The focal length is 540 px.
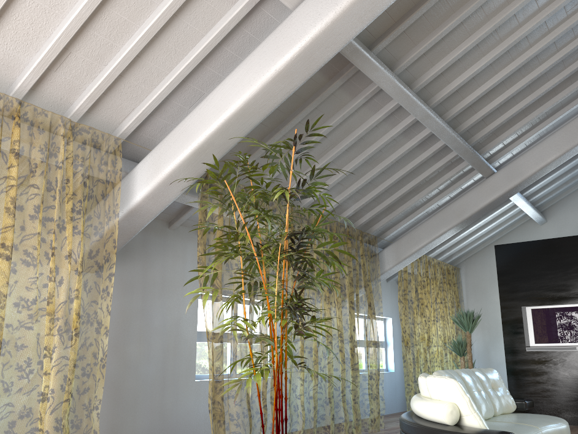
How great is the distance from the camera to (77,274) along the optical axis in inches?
352

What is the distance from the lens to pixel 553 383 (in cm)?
758

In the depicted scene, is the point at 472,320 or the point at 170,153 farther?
the point at 472,320

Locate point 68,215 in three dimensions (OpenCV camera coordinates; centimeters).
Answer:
(-608, -3, 1505)

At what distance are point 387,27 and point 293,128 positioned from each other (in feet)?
4.12

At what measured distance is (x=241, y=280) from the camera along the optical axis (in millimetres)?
9021

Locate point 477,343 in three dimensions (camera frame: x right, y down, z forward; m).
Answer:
(3.45, 2.32, 9.92)

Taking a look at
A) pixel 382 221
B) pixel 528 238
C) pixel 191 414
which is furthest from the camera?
pixel 528 238

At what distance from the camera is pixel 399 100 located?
502 cm

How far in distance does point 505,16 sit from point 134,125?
3.41m

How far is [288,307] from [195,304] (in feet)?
8.35

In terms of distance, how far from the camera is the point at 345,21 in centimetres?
355

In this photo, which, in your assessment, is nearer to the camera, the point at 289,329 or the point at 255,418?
the point at 289,329

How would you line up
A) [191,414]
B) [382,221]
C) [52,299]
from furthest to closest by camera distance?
1. [52,299]
2. [382,221]
3. [191,414]

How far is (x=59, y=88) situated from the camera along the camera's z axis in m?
3.87

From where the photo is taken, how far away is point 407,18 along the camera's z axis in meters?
4.49

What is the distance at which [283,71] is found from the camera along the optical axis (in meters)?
3.71

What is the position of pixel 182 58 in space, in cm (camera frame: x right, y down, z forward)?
(-79, -117, 405)

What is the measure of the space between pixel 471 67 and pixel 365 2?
239 cm

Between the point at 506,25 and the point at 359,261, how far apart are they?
7.43m

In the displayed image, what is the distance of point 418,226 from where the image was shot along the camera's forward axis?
297 inches

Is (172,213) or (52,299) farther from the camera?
(52,299)

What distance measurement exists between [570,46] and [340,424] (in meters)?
7.23
